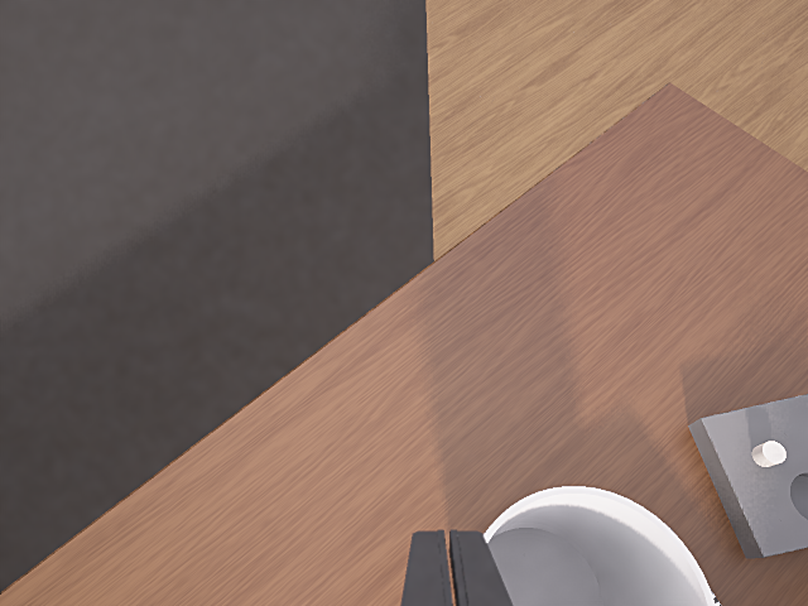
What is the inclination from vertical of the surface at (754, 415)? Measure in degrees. about 90 deg
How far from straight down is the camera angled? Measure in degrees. about 26 deg
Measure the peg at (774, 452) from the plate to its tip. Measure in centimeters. about 1 cm
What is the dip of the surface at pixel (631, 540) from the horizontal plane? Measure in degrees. about 89 deg
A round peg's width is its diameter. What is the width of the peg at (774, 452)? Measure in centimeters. about 1 cm
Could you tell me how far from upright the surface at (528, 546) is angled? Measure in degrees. about 90 deg
